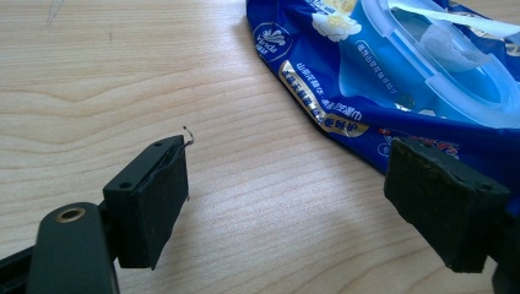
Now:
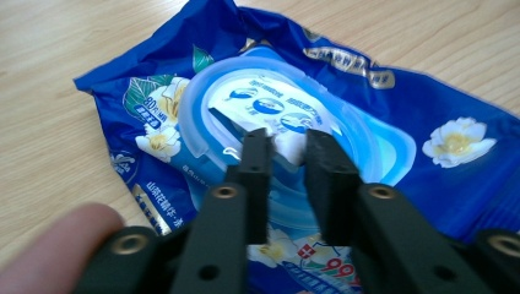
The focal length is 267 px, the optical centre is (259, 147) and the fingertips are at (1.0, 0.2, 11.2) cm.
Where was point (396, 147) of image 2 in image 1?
out of view
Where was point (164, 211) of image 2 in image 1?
[314, 88]
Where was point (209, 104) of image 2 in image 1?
[389, 5]
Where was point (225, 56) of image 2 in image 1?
out of view
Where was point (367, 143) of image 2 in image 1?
[512, 86]
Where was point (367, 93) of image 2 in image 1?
[503, 55]
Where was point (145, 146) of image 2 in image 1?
[322, 21]
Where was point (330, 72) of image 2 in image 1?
[463, 34]
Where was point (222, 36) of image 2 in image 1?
out of view
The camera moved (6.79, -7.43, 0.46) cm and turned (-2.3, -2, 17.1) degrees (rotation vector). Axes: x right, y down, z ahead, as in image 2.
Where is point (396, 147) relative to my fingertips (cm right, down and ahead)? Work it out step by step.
Match in image 1: out of view, so can't triangulate
Depth ≈ 12.2 cm
Right of the camera = (x − centre x) × depth ÷ focal length = (396 − 259) × 12.2 ÷ 267 = 6.3 cm
Down from the camera = (y − centre y) × depth ÷ focal length = (147 − 147) × 12.2 ÷ 267 = 0.0 cm
From the fingertips = (right, down, depth) − fingertips = (6.3, 0.0, 12.2) − (1.0, 0.2, 11.2) = (5.3, -0.2, 1.0) cm
Is that point where the fingertips would close? no
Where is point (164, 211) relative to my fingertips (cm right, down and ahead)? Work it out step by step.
Match in image 1: (314, 88)
Lens distortion: small
With the camera's turn undone = (314, 88) rotated by (2.3, 2, -17.1) degrees = (302, 61)
Disparity in y = 61 − 211 = -150 px
Pixels from centre = 61 − 147 = -86 px
Depth = (focal length × move down − pixels from centre × move ahead) ÷ disparity = (267 × (-7.43) − (-86) × 0.46) ÷ (-150) = (-1983.81 − (-39.56)) ÷ (-150) = -1944.25 ÷ (-150) = 13.0 cm
Right of the camera = (x − centre x) × depth ÷ focal length = (164 − 259) × 13.0 ÷ 267 = -4.6 cm
Down from the camera = (y − centre y) × depth ÷ focal length = (211 − 147) × 13.0 ÷ 267 = 3.1 cm
From the fingertips = (right, down, depth) − fingertips = (-4.6, 3.1, 13.0) − (1.0, 0.2, 11.2) = (-5.6, 2.9, 1.8) cm
Is that point where the fingertips would close? no
